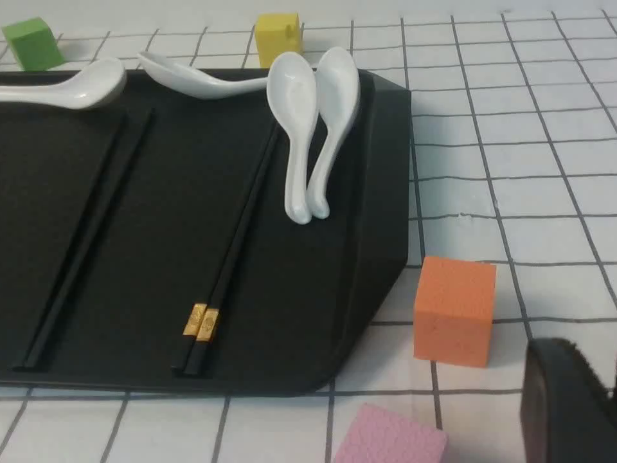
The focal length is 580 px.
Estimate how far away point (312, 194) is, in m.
0.360
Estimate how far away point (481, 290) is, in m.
0.270
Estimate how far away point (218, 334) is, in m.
0.297
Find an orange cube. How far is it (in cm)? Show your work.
Pixel: (454, 308)
Edge pixels: (448, 363), (459, 260)
Apparent span = √((459 - 448)² + (363 - 260)²) = 104 px
Real span ≈ 5.0 cm
Distance from the camera = focal length · real span / apparent span = 580 · 5.0 / 104 = 27.9 cm
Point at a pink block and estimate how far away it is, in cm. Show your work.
Pixel: (391, 437)
Edge pixels: (346, 434), (446, 434)
Apparent span = 446 - 346 = 100 px
Real span ≈ 3.9 cm
Distance from the camera = focal length · real span / apparent span = 580 · 3.9 / 100 = 22.6 cm
